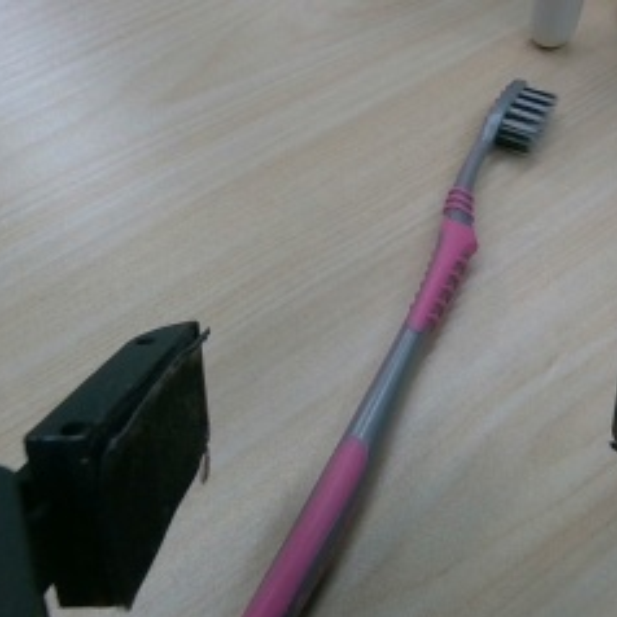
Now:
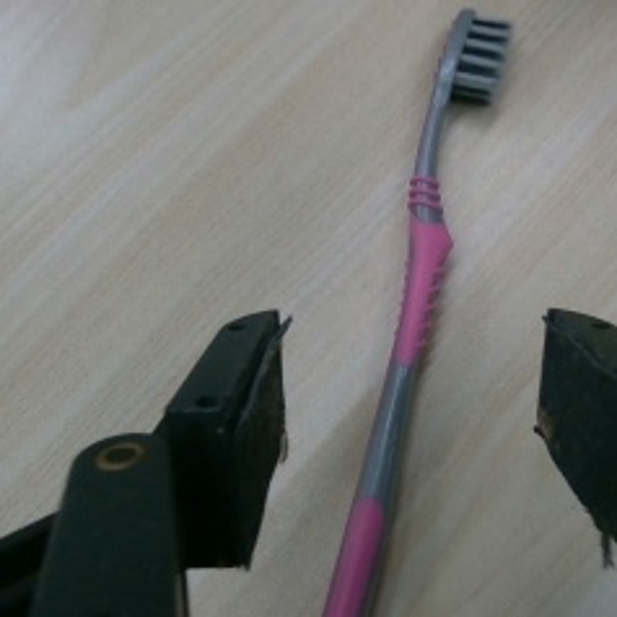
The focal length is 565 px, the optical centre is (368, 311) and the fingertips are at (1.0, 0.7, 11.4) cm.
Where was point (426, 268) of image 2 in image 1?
[451, 255]
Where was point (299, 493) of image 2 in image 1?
[283, 439]
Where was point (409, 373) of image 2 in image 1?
[420, 339]
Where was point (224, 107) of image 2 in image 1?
[297, 121]
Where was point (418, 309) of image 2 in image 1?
[437, 285]
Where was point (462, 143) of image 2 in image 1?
[499, 179]
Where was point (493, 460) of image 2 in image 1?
[493, 437]
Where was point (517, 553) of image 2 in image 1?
[498, 535]
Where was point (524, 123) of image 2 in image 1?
[557, 173]
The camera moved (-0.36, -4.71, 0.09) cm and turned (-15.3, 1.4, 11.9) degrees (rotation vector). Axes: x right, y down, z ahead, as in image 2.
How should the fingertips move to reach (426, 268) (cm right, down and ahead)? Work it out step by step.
In image 1: (451, 255)
Lens distortion: small
Corrected for the turn = (451, 255) rotated by (15.3, -1.4, -11.9) degrees = (412, 80)
Parallax in y = 80 - 268 = -188 px
Pixels from centre = 80 - 311 = -231 px
Depth = (focal length * move down - pixels from centre * move ahead) / parallax = (565 * (-4.71) - (-231) * 0.09) / (-188) = (-2661.15 - (-20.79)) / (-188) = -2640.36 / (-188) = 14.0 cm
Right of the camera = (x - centre x) * depth / focal length = (426 - 368) * 14.0 / 565 = 1.4 cm
Down from the camera = (y - centre y) * depth / focal length = (268 - 311) * 14.0 / 565 = -1.1 cm
Offset = (right, down, depth) - fingertips = (1.4, -1.1, 14.0) - (1.0, 0.7, 11.4) = (0.4, -1.8, 2.6) cm
Is that point where the fingertips would close? no
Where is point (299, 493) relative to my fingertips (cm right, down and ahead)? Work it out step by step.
In image 1: (283, 439)
Lens distortion: small
Corrected for the turn = (283, 439) rotated by (15.3, -1.4, -11.9) degrees = (284, 303)
Parallax in y = 303 - 493 = -190 px
Pixels from centre = 303 - 311 = -8 px
Depth = (focal length * move down - pixels from centre * move ahead) / parallax = (565 * (-4.71) - (-8) * 0.09) / (-190) = (-2661.15 - (-0.72)) / (-190) = -2660.43 / (-190) = 14.0 cm
Right of the camera = (x - centre x) * depth / focal length = (299 - 368) * 14.0 / 565 = -1.7 cm
Down from the camera = (y - centre y) * depth / focal length = (493 - 311) * 14.0 / 565 = 4.5 cm
Offset = (right, down, depth) - fingertips = (-1.7, 4.5, 14.0) - (1.0, 0.7, 11.4) = (-2.7, 3.8, 2.6) cm
Is that point where the fingertips would close? no
